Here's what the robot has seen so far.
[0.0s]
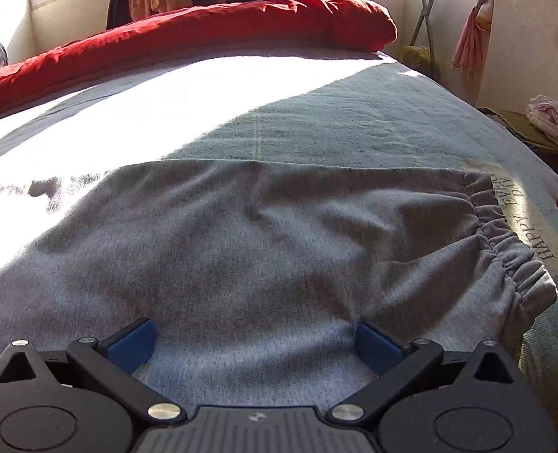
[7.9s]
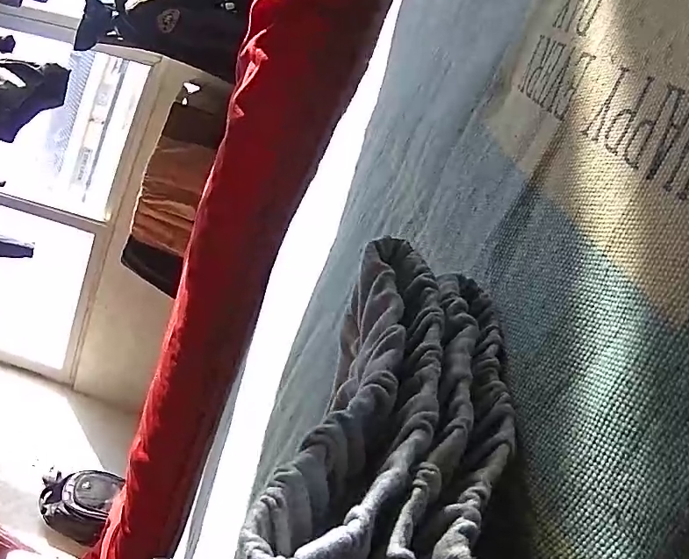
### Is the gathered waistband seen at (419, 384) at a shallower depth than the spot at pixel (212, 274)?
Yes.

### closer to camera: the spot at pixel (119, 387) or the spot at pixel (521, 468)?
The spot at pixel (521, 468).

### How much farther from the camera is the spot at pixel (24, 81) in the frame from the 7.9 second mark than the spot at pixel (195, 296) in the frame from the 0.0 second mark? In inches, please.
72.0 in.

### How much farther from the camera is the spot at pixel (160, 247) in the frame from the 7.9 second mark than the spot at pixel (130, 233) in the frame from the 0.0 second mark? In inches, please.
74.2 in.

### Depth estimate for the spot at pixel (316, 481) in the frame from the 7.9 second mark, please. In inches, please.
Approximately 4.2 in.

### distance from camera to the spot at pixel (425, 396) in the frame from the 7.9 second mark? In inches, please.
Approximately 5.1 in.

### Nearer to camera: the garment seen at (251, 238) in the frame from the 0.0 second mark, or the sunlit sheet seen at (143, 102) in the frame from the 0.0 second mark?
The garment.

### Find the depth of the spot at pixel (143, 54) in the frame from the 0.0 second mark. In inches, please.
Approximately 26.2 in.

